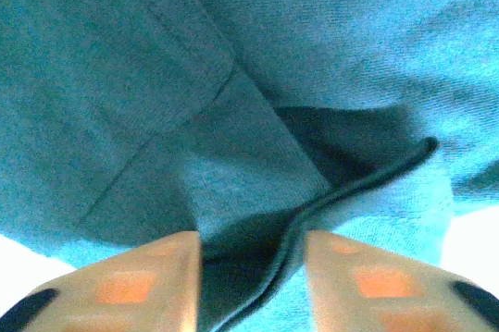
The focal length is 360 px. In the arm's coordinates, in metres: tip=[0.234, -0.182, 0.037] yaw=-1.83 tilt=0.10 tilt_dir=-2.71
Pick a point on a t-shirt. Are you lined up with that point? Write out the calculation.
T-shirt: at (318, 31)
Going straight down, the gripper lands at: (252, 240)
Error right in the picture ≈ 0.017 m
Error up in the picture ≈ 0.051 m
Picture right, in the arm's axes = (cos(yaw), sin(yaw)) = (cos(-1.83), sin(-1.83)) = (-0.256, -0.967)
Picture up, in the arm's axes = (-sin(yaw), cos(yaw)) = (0.967, -0.256)
Move = error right × picture right + error up × picture up = 0.017 × (-0.256, -0.967) + 0.051 × (0.967, -0.256) = (0.045, -0.029) m
Goal = tip + move = (0.234, -0.182) + (0.045, -0.029) = (0.279, -0.211) m
Distance to move = √(0.045² + (-0.029)²) = 0.054 m
Lined up (within 0.02 m)? 0.054 ≥ 0.02, so no
